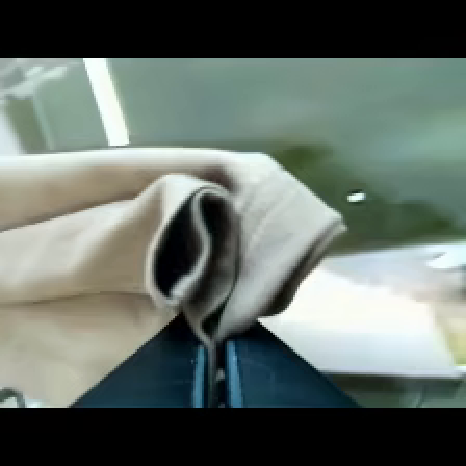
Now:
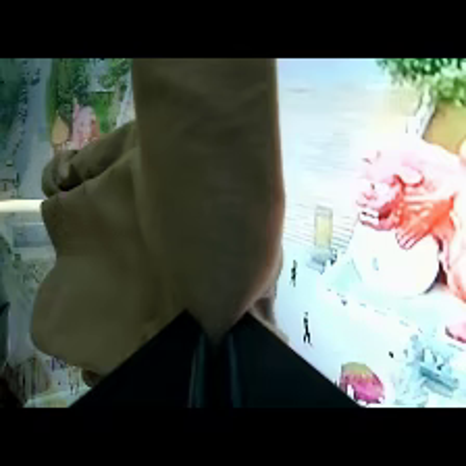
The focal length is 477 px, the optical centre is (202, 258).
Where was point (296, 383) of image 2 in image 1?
on the gripper
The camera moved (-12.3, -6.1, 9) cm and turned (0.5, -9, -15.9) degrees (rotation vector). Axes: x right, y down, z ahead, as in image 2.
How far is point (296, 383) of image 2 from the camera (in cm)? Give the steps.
In image 1: it moves with the camera, so can't triangulate
Estimated depth ~ 13.3 cm
